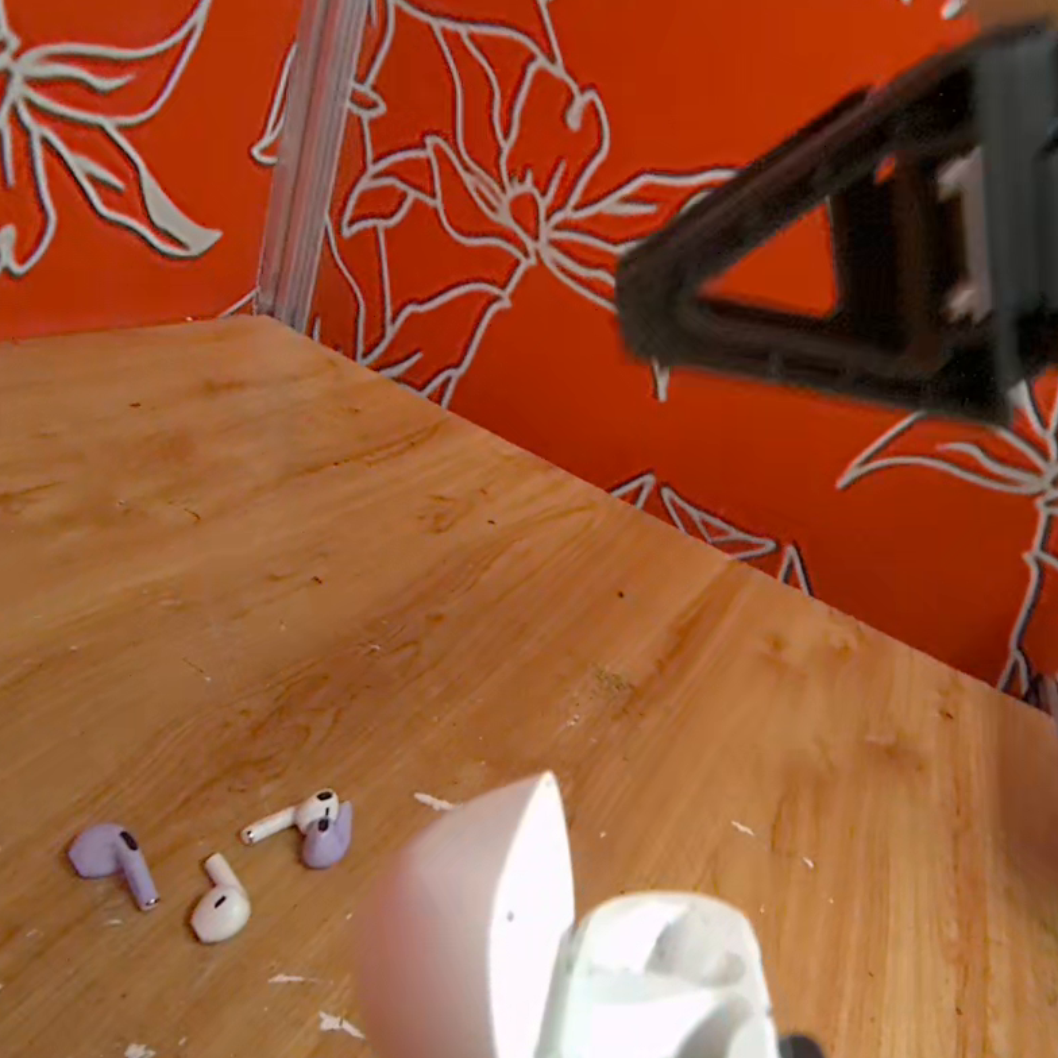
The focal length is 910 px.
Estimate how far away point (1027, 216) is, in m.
0.168
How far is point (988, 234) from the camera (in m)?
0.168
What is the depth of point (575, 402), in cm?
79.3
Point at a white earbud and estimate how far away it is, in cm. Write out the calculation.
Location: (316, 814)
Opposite edges: (251, 844), (340, 802)
Span in the image = √((340 − 251)² + (844 − 802)²) = 98 px
Real span ≈ 3.3 cm
Distance from the camera = focal length × real span ÷ span in the image = 910 × 3.3 ÷ 98 = 30.6 cm
